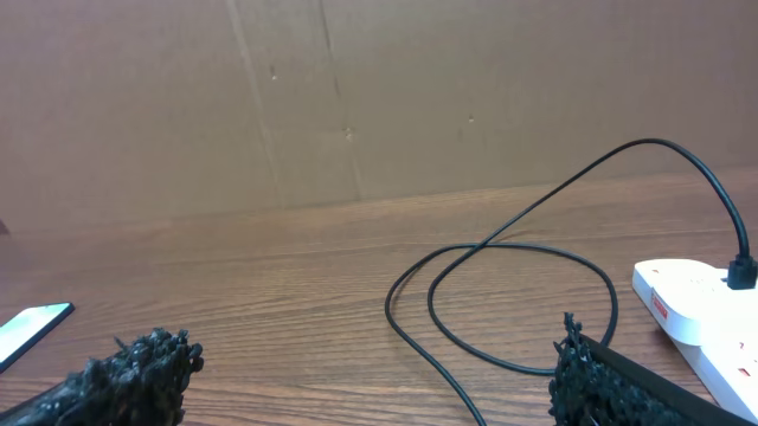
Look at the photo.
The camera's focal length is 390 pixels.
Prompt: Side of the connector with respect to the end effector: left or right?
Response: right

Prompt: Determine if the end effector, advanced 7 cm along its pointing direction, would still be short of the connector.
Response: yes

